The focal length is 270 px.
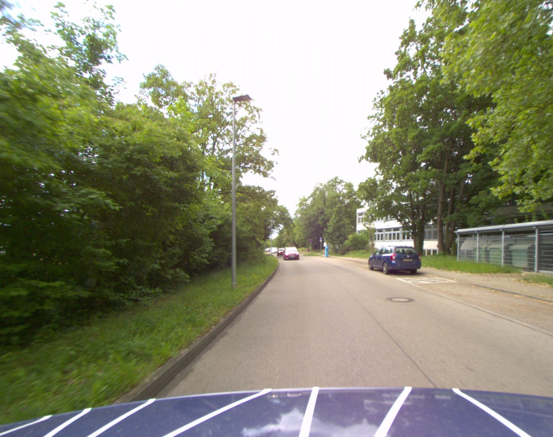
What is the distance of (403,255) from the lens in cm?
1456

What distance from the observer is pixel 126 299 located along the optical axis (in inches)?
268

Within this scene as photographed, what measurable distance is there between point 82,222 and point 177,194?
2.40m

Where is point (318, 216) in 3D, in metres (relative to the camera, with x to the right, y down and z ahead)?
(11.49, -0.43, 70.54)

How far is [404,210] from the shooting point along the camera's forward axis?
34024 millimetres

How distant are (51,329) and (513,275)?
54.2 ft

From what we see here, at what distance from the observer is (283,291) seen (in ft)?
33.5

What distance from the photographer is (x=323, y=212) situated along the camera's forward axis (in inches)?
2903

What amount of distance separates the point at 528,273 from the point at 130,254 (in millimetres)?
16691

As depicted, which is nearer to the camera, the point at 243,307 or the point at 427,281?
the point at 243,307

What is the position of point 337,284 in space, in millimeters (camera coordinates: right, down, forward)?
(2730, 2922, 11584)

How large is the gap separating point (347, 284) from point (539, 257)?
9313 mm

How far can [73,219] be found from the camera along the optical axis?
470 cm

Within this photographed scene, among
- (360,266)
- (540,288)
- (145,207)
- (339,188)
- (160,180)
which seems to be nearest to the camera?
(160,180)

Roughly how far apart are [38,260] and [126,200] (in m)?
1.83

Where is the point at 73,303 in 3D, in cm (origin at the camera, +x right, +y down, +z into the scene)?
(-321, 140, 481)

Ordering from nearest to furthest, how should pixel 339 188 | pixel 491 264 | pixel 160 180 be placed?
pixel 160 180 → pixel 491 264 → pixel 339 188

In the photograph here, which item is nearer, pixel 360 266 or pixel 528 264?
pixel 528 264

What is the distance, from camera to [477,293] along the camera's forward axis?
8001mm

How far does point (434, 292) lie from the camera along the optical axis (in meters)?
8.61

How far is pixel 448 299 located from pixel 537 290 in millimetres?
3642

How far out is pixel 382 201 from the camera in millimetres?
28287

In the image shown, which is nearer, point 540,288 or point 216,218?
point 540,288
